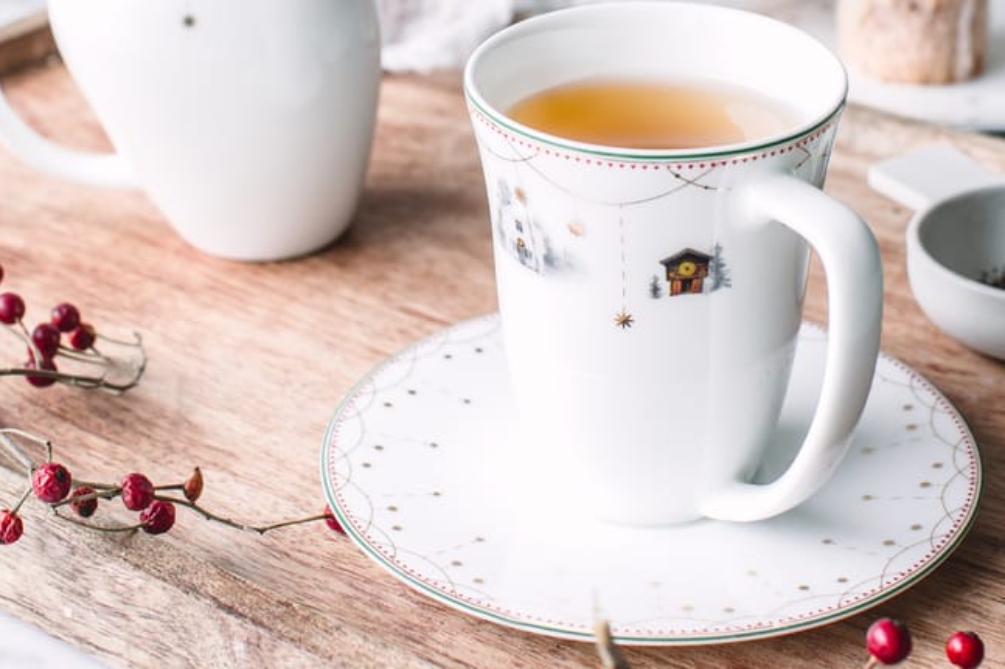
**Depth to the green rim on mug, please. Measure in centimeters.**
approximately 57.2 centimeters

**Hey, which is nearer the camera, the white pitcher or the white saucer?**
the white saucer

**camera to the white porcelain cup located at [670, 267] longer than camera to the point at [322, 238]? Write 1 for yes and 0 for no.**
0

